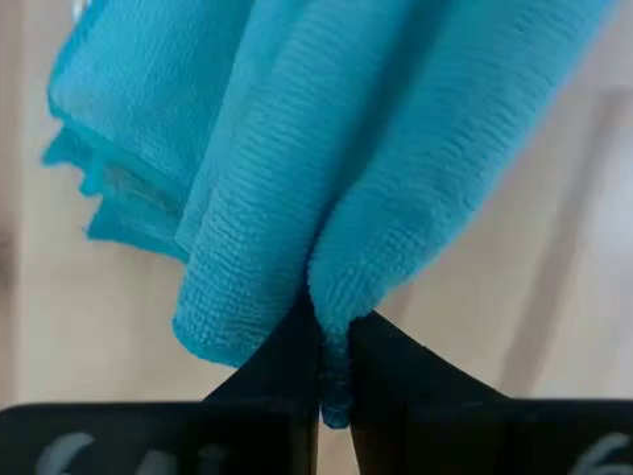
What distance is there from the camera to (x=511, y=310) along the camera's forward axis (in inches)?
6.22

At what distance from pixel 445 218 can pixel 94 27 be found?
98 mm

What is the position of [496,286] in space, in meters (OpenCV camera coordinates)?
(0.063, 0.017, 0.155)

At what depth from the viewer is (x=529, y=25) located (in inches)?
3.42

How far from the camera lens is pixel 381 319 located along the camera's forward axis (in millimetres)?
90

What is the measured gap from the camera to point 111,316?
0.141 metres

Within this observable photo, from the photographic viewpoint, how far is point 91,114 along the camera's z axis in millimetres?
107

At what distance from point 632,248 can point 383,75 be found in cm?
12.2

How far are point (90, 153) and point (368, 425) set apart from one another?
0.107 m

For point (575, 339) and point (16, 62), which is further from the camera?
point (575, 339)

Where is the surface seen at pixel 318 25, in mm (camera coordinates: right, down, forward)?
(0, -44, 89)

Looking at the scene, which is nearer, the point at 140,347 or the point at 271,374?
the point at 271,374

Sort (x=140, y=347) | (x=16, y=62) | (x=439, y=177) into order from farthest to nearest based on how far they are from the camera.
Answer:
(x=140, y=347), (x=16, y=62), (x=439, y=177)

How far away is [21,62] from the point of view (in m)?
0.117

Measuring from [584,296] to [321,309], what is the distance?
0.384ft

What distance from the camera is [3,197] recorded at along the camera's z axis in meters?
0.126

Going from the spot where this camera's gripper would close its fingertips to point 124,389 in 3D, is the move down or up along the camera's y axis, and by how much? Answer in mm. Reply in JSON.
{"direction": "down", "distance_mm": 35}

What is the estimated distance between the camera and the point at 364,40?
9.0 centimetres

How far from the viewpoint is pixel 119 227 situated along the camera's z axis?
0.126 m

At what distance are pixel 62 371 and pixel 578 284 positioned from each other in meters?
0.186

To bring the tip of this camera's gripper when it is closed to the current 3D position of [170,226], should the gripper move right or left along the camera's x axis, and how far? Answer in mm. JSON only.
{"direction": "left", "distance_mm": 44}

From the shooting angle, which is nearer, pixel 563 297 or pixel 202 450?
pixel 202 450

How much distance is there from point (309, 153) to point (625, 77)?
11.4 centimetres

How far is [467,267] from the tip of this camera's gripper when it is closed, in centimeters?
6.5

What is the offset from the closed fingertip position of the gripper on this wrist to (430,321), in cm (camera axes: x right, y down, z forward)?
(3.8, 1.0, 4.6)

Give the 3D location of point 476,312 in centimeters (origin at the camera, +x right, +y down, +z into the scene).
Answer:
(5.7, 2.7, 15.7)

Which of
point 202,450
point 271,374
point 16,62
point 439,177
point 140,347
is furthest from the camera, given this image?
point 140,347
